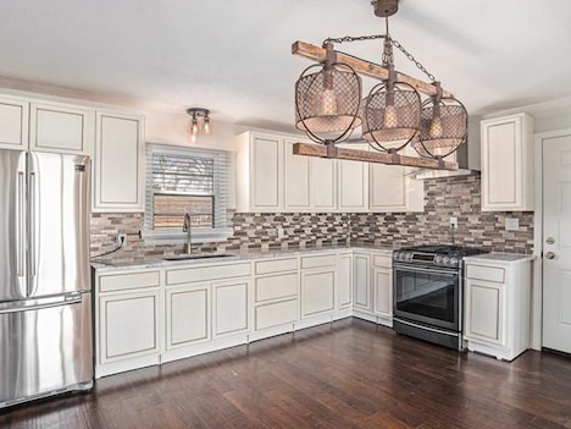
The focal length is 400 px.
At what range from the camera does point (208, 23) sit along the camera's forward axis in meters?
2.30

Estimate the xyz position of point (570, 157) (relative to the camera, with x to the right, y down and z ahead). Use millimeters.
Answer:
(2604, -520, 3749)

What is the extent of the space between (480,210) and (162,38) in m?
3.53

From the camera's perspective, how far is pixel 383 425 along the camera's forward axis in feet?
7.96

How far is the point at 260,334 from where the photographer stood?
4091mm

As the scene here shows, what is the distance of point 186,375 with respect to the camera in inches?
125

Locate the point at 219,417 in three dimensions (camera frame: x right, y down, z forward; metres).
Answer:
(-0.43, 1.32, 2.51)

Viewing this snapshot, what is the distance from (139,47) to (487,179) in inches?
133

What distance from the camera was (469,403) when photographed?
8.95 ft

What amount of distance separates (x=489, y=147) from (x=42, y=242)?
402 centimetres

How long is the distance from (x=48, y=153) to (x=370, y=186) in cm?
361

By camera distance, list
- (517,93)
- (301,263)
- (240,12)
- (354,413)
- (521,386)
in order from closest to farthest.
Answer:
(240,12) < (354,413) < (521,386) < (517,93) < (301,263)

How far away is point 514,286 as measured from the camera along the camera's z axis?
360 centimetres

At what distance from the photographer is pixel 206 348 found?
3.70m

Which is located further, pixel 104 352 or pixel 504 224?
pixel 504 224

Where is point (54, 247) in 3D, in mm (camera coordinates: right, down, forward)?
(-1634, 234, 2724)

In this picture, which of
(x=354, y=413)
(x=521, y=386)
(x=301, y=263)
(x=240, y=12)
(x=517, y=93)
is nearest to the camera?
(x=240, y=12)

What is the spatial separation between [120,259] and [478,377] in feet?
10.7

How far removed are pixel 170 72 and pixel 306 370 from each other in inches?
104

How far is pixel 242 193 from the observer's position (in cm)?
436

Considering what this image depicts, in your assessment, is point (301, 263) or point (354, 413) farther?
point (301, 263)

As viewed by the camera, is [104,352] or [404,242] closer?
[104,352]

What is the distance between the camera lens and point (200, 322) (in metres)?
3.63
